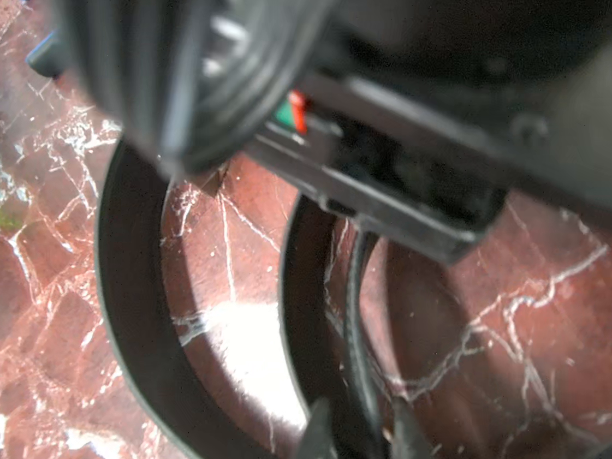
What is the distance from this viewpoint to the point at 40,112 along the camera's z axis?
0.905ft

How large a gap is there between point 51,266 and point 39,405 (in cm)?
6.5

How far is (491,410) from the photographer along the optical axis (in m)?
0.123

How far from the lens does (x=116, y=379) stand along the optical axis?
185 mm

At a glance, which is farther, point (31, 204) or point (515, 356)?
point (31, 204)

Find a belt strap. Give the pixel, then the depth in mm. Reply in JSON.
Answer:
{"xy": [355, 327], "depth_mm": 138}

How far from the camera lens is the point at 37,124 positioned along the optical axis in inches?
10.74

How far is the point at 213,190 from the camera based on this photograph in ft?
0.651

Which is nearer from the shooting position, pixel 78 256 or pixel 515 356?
pixel 515 356

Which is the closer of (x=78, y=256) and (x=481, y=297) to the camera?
(x=481, y=297)

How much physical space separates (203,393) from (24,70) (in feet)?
0.907

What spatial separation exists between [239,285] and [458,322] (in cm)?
9.7

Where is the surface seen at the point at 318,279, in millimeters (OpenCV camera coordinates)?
(6, 19, 159)

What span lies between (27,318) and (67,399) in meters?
0.053

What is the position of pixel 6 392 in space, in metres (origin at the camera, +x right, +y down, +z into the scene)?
(-0.143, 0.073, 0.208)

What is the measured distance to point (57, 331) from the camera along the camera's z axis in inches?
8.18

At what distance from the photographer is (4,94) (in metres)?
0.300

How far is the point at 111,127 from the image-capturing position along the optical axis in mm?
245
